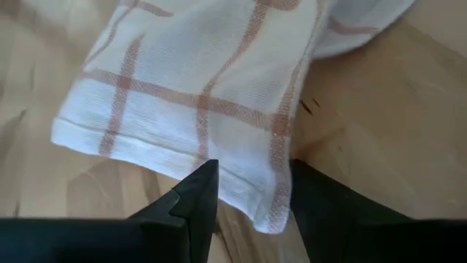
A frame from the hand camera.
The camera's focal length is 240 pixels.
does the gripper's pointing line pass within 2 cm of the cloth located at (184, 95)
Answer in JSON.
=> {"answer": false}
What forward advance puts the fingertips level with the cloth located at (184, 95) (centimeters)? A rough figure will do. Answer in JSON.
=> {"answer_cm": 3}
